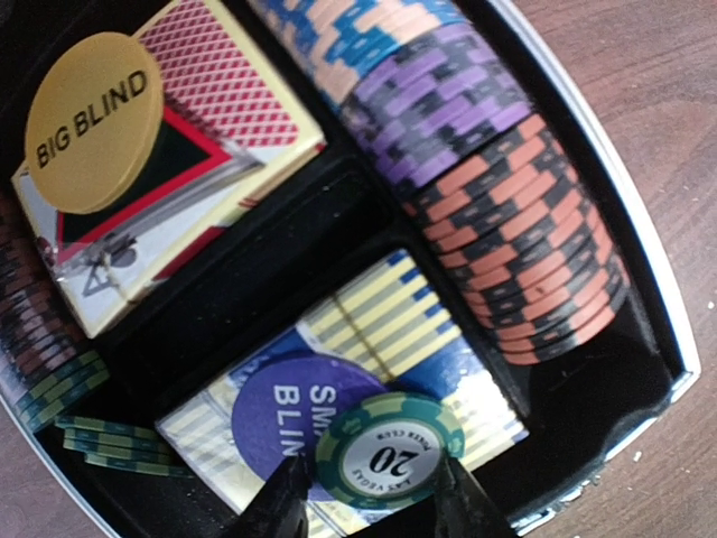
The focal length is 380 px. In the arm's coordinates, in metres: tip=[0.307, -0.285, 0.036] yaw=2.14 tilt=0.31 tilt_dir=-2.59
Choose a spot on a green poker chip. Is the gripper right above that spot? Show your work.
Green poker chip: pixel (379, 453)
Where the gripper would land: (372, 475)
Error right in the image ≈ 0.002 m
Error up in the image ≈ 0.009 m
Image right, in the arm's axes = (cos(yaw), sin(yaw)) = (cos(2.14), sin(2.14)) = (-0.539, 0.842)
Image up, in the arm's axes = (-sin(yaw), cos(yaw)) = (-0.842, -0.539)
Move = error right * image right + error up * image up = 0.002 * (-0.539, 0.842) + 0.009 * (-0.842, -0.539) = (-0.009, -0.003) m
Target = tip + move = (0.307, -0.285) + (-0.009, -0.003) = (0.298, -0.288) m
Length of the move = sqrt((-0.009)^2 + (-0.003)^2) = 0.009 m
Lined up (within 0.02 m)? 0.009 < 0.02, so yes
